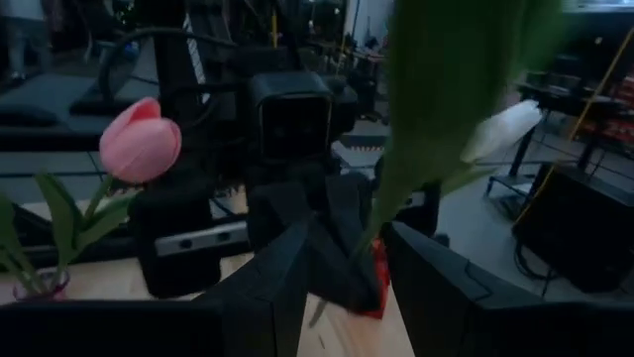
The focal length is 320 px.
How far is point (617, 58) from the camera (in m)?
1.96
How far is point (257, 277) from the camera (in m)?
0.07
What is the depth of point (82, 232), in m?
0.22
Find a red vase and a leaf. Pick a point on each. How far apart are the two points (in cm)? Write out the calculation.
Red vase: at (23, 294), depth ≈ 24.5 cm
Leaf: at (64, 211), depth ≈ 20.9 cm
Difference across the image ≈ 9.1 cm
Depth difference = 24.5 - 20.9 = 3.6 cm
Straight-line distance = √(difference across the image² + depth difference²) = √(9.1² + 3.6²) = 9.8 cm
